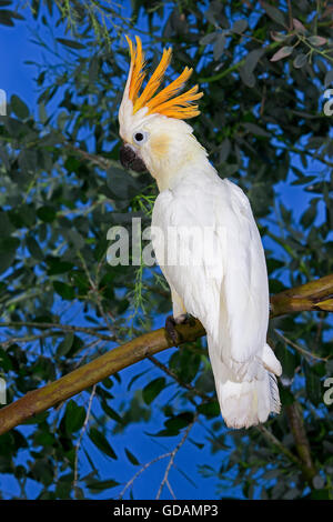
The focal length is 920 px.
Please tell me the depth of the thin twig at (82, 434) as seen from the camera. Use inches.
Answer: 42.4 inches
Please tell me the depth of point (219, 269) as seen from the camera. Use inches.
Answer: 37.4 inches
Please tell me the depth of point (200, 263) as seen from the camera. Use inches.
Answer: 37.4 inches
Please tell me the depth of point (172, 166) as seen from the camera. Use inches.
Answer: 41.6 inches
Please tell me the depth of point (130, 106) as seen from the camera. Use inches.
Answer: 40.9 inches
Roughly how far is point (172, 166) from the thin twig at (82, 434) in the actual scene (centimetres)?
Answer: 32.9 centimetres
